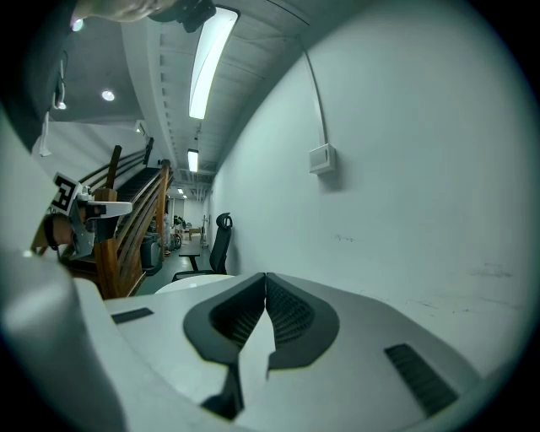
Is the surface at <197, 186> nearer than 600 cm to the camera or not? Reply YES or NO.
YES
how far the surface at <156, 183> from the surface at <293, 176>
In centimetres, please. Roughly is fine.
approx 269 cm
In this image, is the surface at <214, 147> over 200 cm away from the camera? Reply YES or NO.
YES
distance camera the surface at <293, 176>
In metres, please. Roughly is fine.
Roughly 0.57 m from the viewpoint.
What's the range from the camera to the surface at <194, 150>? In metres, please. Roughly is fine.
2.00 m from the camera.
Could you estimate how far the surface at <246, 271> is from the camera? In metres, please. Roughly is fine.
That's 1.02 m.
